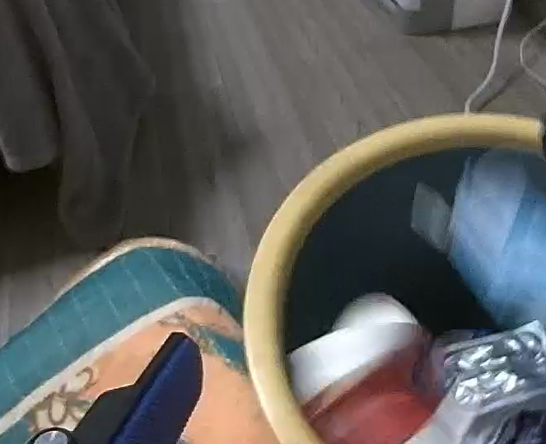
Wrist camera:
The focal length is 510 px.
Operator: Depth ordering question: the surface at (524, 392) in front of the surface at (307, 71) relative to the camera? Write 1 for yes and 0 for no.
Robot: 1
Operator: I want to know how far the surface at (314, 269) is from the surface at (307, 71). Report lengths in mm. No need to be exact. Say it as you would aloud.
Robot: Five hundred eighty-five millimetres
Operator: Depth of the surface at (421, 179) from the viewer, in mm? No need to be exact. Say it as you would aloud.
Robot: Three hundred ten millimetres
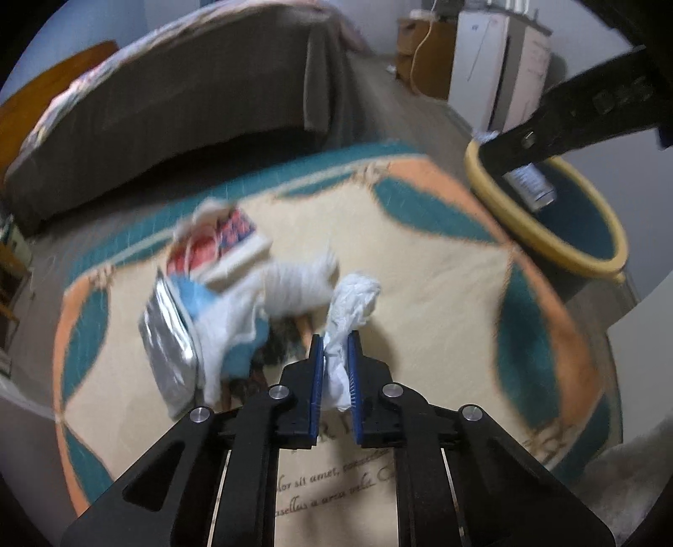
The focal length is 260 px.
Operator: Depth ordering question: the surface at (194, 368) in front of the surface at (335, 147) relative to the camera? Write 1 for yes and 0 for no.
Robot: 1
Operator: I want to know how far the surface at (311, 399) is from the surface at (374, 404). Report lengths in mm. No need to be exact. Say it as you would aloud.
Robot: Twenty-one millimetres
Operator: Depth of the surface at (358, 298) from the viewer, in mm? No need to be exact. Say it as you would aloud.
Robot: One hundred twenty-four millimetres
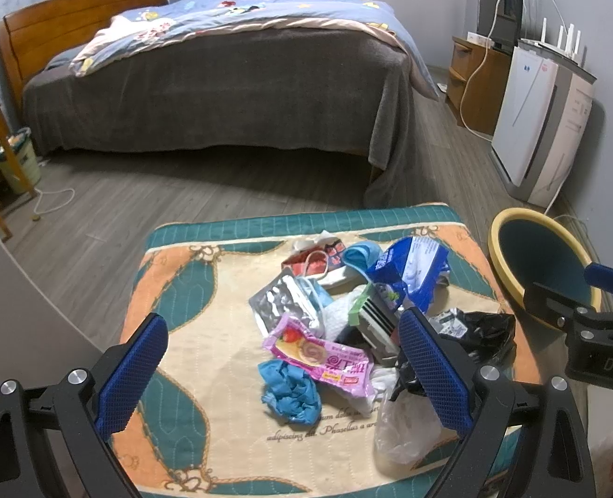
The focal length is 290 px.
Operator: Depth ordering question: the surface at (295, 256) in front of the surface at (443, 96) relative to the camera? Write 1 for yes and 0 for no.
Robot: 1
Operator: I want to know how far the surface at (436, 453) is from the surface at (45, 157). Report lengths in mm. No need to be exact. Say it as you would aloud.
Robot: Two thousand forty-three millimetres
Operator: Depth of the surface at (320, 38) from the viewer, in mm? No need to be exact. Say it as you would aloud.
Robot: Five hundred eighty-two millimetres
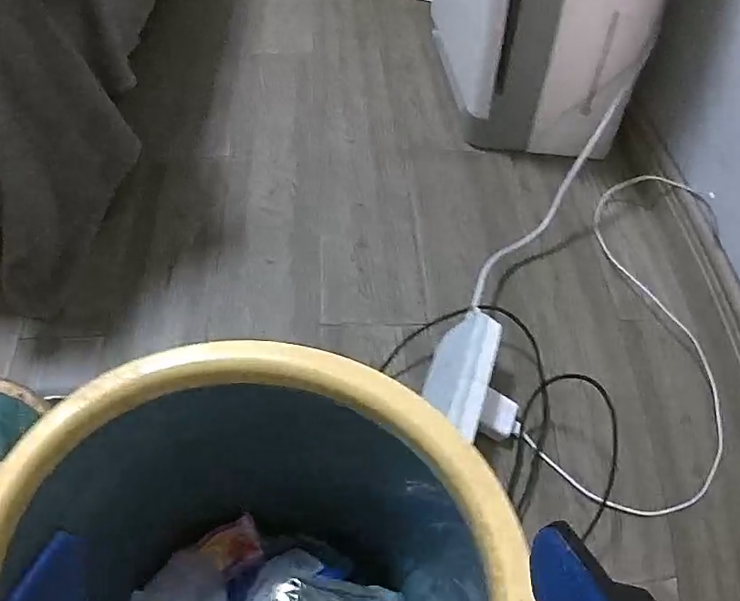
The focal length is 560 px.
Operator: Depth ordering question: the surface at (315, 100) in front of the surface at (583, 381) relative to the camera? Write 1 for yes and 0 for no.
Robot: 0
Operator: I want to know how far the surface at (616, 378) is from the surface at (48, 77). Report lengths in mm. No need to be exact. Say it as you would aloud.
Robot: Six hundred eighty-nine millimetres
Operator: Depth of the surface at (26, 101) from the viewer, in mm? No need to be exact. Say it as you would aloud.
Robot: Four hundred sixty-six millimetres
